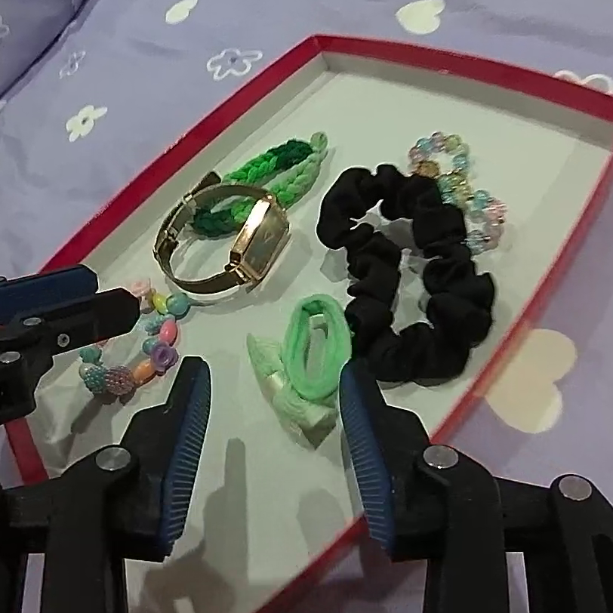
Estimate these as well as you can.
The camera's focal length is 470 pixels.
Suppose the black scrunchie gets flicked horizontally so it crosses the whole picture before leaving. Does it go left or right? left
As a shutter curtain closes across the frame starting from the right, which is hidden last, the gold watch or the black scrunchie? the gold watch
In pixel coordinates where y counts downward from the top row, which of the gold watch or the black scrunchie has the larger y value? the black scrunchie
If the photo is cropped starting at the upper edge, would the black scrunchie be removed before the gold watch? no
